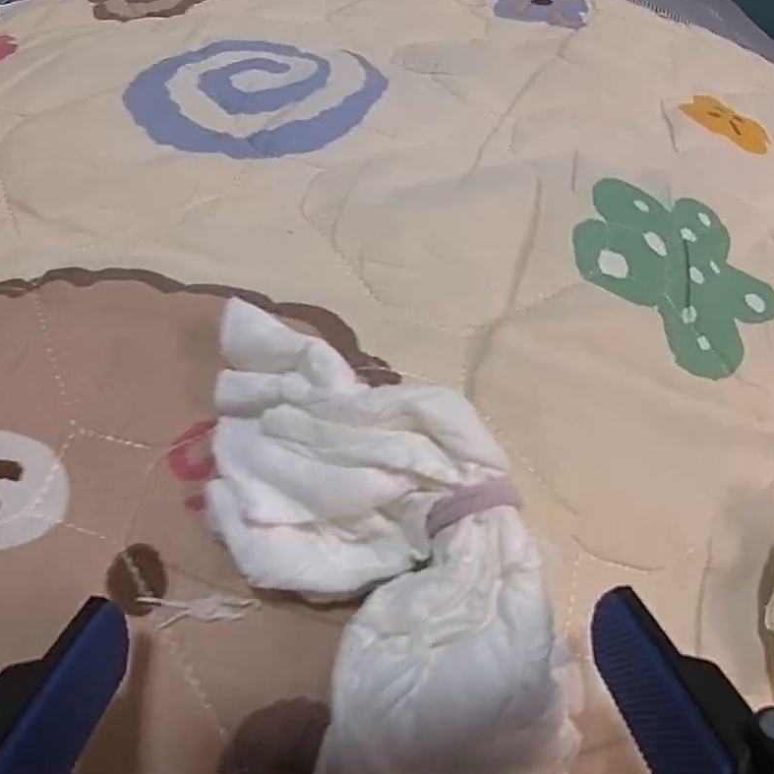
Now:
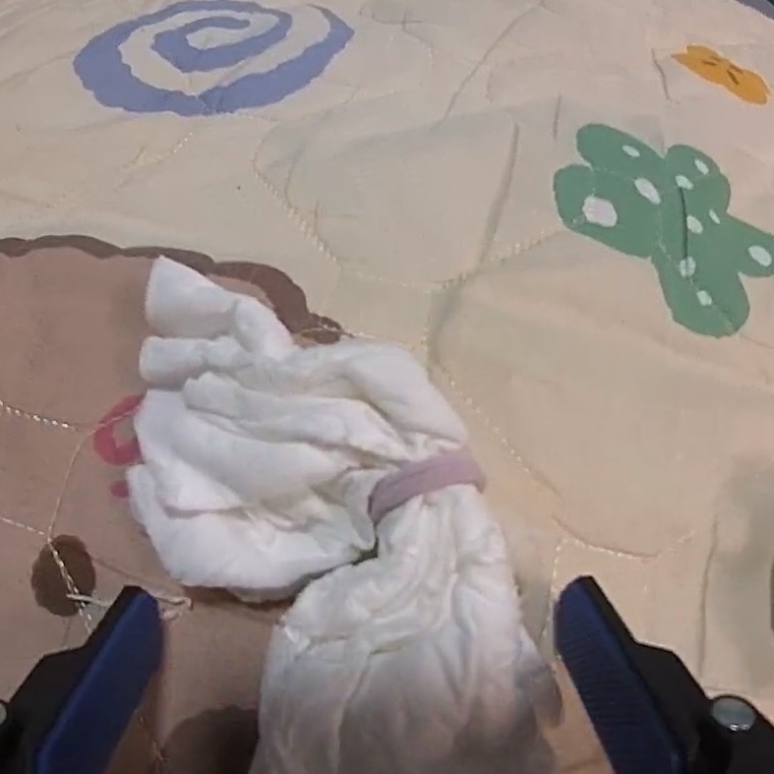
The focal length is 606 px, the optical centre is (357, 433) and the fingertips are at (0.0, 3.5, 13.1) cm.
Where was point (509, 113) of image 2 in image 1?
[532, 167]
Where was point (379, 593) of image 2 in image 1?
[437, 596]
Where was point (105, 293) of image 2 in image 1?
[172, 326]
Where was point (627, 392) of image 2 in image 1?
[636, 428]
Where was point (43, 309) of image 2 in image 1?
[112, 337]
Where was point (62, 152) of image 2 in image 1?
[119, 187]
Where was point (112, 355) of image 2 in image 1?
[182, 383]
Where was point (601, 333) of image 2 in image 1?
[613, 376]
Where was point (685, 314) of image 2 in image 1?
[687, 358]
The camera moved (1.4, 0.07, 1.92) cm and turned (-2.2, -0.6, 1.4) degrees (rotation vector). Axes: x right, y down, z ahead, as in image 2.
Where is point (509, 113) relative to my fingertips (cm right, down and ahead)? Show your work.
Match in image 1: (532, 167)
Lens distortion: large, but it has little effect on this depth
Corrected for the turn = (532, 167) rotated by (2.2, 0.6, -1.4) degrees = (535, 133)
Shift in x = 535 − 509 = 26 px
Pixels from centre = 535 − 357 = 178 px
Depth = (focal length × move right − pixels from centre × move ahead) ÷ shift = (606 × 1.4 − 178 × 1.92) ÷ 26 = (848.4 − 341.76) ÷ 26 = 506.64 ÷ 26 = 19.5 cm
Right of the camera ≈ 5.6 cm
Down from the camera ≈ -11.8 cm
From the fingertips = (right, down, depth) − fingertips = (5.6, -11.8, 19.5) − (0.0, 3.5, 13.1) = (5.6, -15.3, 6.4) cm
Is that point where the fingertips would close? no
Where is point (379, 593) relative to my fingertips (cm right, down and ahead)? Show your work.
Match in image 1: (437, 596)
Lens distortion: small
Corrected for the turn = (437, 596) rotated by (2.2, 0.6, -1.4) degrees = (446, 569)
Shift in x = 446 − 379 = 67 px
Pixels from centre = 446 − 357 = 89 px
Depth = (focal length × move right − pixels from centre × move ahead) ÷ shift = (606 × 1.4 − 89 × 1.92) ÷ 67 = (848.4 − 170.88) ÷ 67 = 677.52 ÷ 67 = 10.1 cm
Right of the camera = (x − centre x) × depth ÷ focal length = (379 − 357) × 10.1 ÷ 606 = 0.4 cm
Down from the camera = (y − centre y) × depth ÷ focal length = (593 − 433) × 10.1 ÷ 606 = 2.7 cm
From the fingertips = (right, down, depth) − fingertips = (0.4, 2.7, 10.1) − (0.0, 3.5, 13.1) = (0.4, -0.8, -3.0) cm
Is that point where the fingertips would close? maybe
